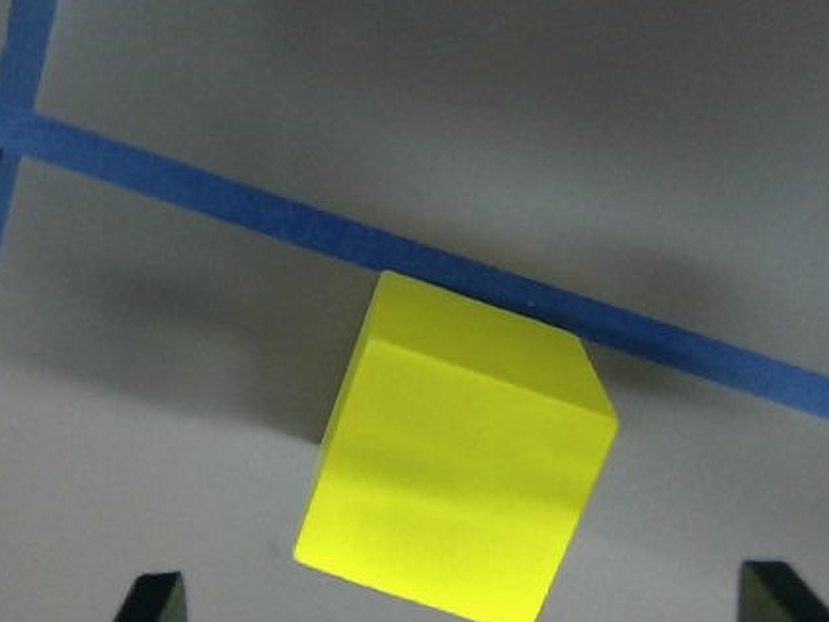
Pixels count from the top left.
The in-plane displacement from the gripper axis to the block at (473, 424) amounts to 0.4 cm right and 2.7 cm up.
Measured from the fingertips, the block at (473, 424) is 2.9 cm away.
